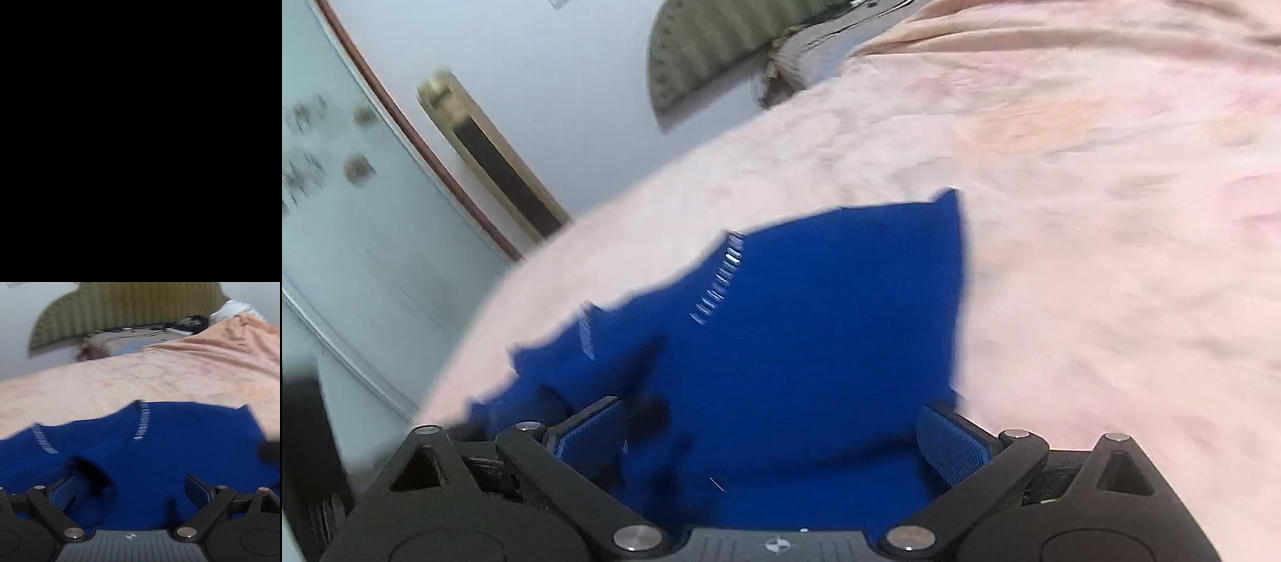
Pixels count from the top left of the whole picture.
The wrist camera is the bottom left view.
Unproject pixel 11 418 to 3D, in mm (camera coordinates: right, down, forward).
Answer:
(-256, -10, 326)

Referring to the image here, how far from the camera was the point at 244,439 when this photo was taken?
234 mm

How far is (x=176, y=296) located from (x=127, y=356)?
3.934 ft

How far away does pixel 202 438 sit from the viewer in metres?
0.246

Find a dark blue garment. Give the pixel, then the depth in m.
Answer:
[172,449], 0.232 m

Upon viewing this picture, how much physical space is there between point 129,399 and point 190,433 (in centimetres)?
14.2

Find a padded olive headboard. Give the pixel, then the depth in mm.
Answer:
(132, 303), 1236 mm

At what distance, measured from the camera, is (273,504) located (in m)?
0.073

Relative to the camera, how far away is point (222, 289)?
154.0cm

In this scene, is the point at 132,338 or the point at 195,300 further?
the point at 195,300

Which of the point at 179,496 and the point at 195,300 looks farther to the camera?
the point at 195,300

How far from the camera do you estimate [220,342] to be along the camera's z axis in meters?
0.569

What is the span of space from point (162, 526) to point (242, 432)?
0.580 feet

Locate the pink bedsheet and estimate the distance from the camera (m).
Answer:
[158, 379], 0.420 m

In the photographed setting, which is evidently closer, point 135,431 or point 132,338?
point 135,431

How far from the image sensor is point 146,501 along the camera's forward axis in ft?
0.569

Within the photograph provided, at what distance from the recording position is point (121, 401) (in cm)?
34.8

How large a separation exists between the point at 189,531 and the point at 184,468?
15.2 centimetres

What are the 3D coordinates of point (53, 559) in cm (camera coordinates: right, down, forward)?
(-2.6, 4.2, 4.3)

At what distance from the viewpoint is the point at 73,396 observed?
376 mm
